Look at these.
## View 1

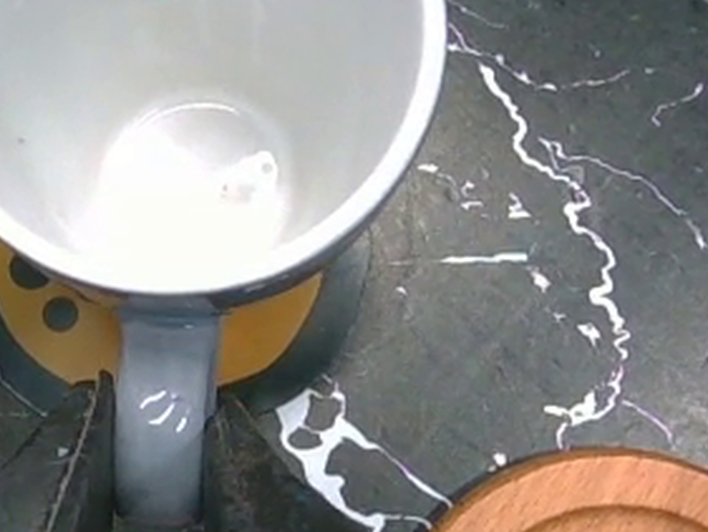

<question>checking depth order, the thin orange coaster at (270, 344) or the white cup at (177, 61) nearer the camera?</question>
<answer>white cup</answer>
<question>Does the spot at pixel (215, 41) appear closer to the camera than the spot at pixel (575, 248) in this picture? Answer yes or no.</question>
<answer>Yes.</answer>
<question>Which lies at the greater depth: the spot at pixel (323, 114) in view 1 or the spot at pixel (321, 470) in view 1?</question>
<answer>spot at pixel (321, 470) in view 1</answer>
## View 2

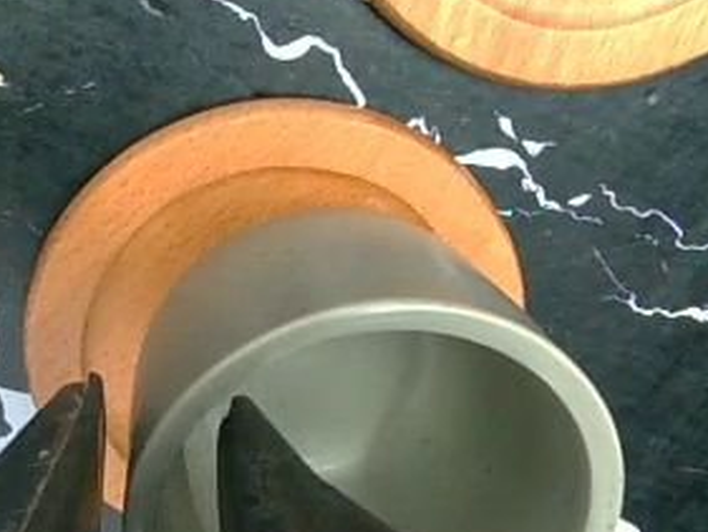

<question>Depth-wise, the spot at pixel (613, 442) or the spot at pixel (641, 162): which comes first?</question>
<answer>spot at pixel (613, 442)</answer>
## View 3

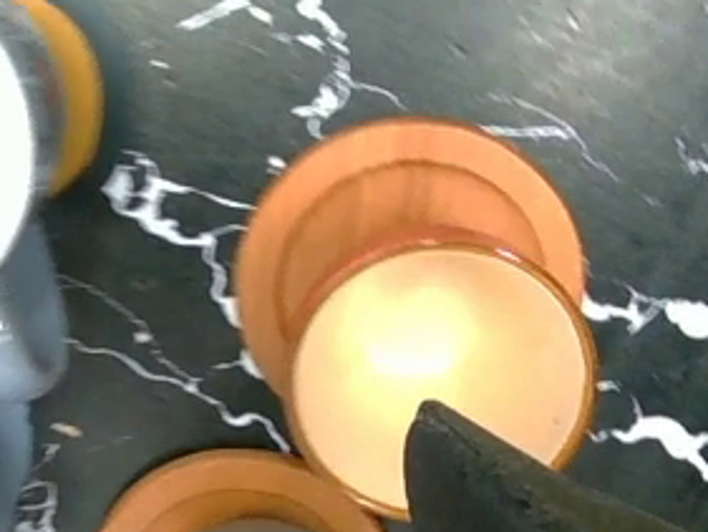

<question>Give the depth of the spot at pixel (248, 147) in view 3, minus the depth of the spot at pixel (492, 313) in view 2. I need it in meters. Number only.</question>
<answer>0.136</answer>
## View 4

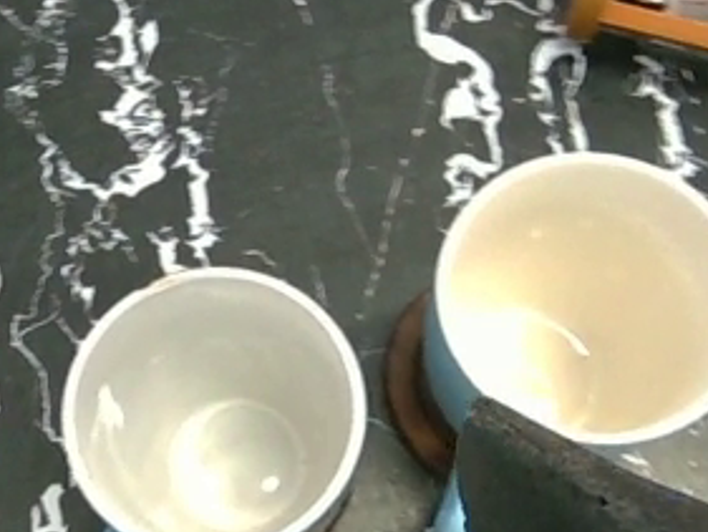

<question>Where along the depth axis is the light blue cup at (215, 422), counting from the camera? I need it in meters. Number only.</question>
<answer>0.360</answer>
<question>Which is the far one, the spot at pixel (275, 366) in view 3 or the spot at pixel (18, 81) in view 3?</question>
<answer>spot at pixel (275, 366) in view 3</answer>
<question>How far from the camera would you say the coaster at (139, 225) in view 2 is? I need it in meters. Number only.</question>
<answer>0.164</answer>
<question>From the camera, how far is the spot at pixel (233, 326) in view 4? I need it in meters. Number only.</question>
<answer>0.305</answer>
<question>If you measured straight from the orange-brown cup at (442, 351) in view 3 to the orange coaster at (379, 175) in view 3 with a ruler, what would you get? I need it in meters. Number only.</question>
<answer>0.049</answer>
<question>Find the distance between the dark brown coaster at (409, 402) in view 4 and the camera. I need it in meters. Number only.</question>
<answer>0.372</answer>
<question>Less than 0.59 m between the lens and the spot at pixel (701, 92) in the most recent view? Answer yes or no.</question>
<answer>Yes.</answer>
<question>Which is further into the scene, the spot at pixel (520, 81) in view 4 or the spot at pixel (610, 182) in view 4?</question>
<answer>spot at pixel (520, 81) in view 4</answer>
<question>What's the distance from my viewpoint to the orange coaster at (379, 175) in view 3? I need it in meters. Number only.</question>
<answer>0.256</answer>
